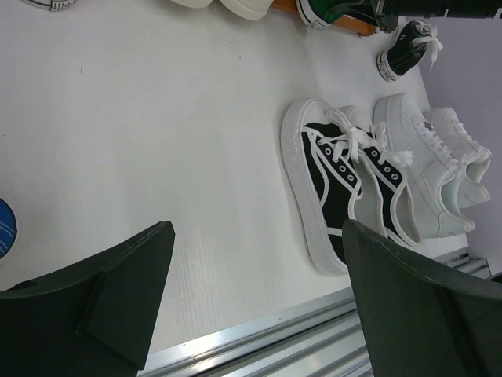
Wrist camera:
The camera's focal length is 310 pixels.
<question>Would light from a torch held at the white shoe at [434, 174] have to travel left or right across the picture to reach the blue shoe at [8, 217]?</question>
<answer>left</answer>
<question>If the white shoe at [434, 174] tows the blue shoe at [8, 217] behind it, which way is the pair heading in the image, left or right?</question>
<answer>right</answer>
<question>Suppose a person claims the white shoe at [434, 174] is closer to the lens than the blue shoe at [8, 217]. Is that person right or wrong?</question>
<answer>wrong</answer>
